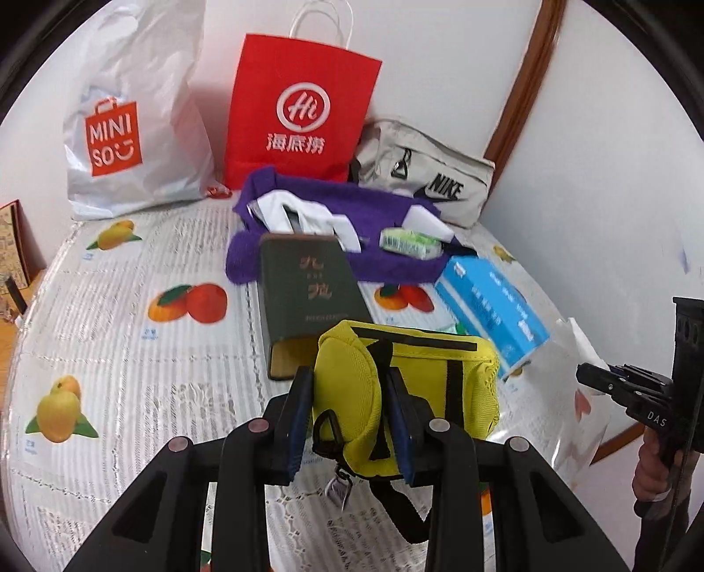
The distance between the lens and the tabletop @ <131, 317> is 19.8 centimeters.
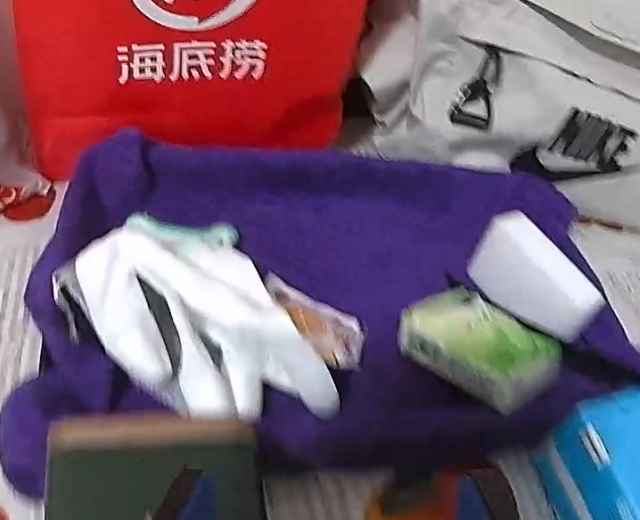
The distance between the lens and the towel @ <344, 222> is 37.8 centimeters.
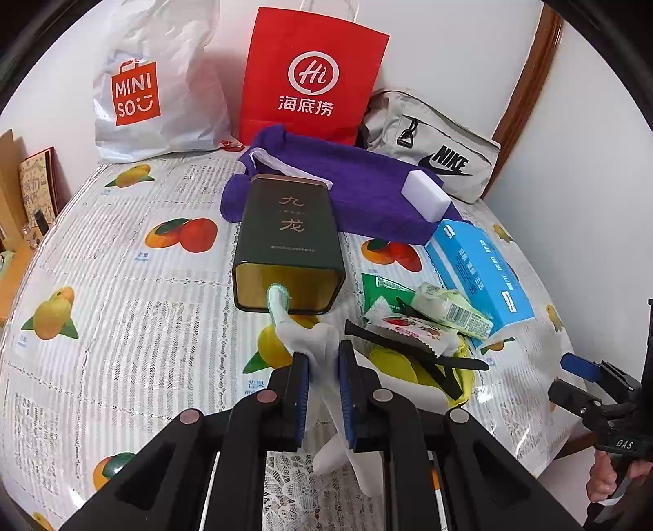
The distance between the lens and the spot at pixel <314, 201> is 21.6 centimeters.
